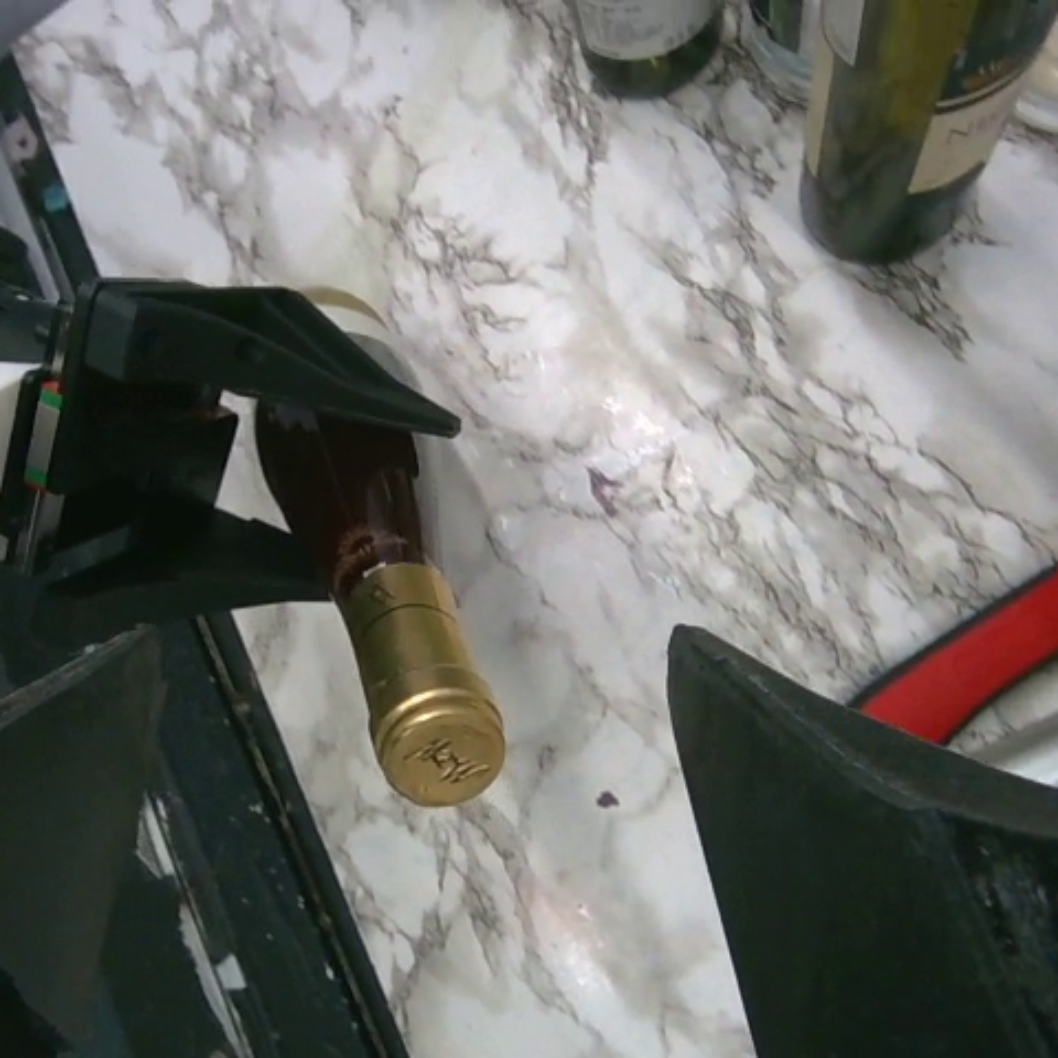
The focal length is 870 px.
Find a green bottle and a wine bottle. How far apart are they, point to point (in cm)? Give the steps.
Green bottle: pixel (642, 45), depth ~ 41.5 cm
Wine bottle: pixel (915, 82), depth ~ 28.7 cm
Offset across the image ~ 10.6 cm
Depth offset = 41.5 - 28.7 = 12.8 cm
Total distance = sqrt(offset across the image**2 + depth offset**2) = sqrt(10.6**2 + 12.8**2) = 16.6 cm
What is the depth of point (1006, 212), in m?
0.393
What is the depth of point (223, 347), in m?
0.243
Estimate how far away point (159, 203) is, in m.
0.555
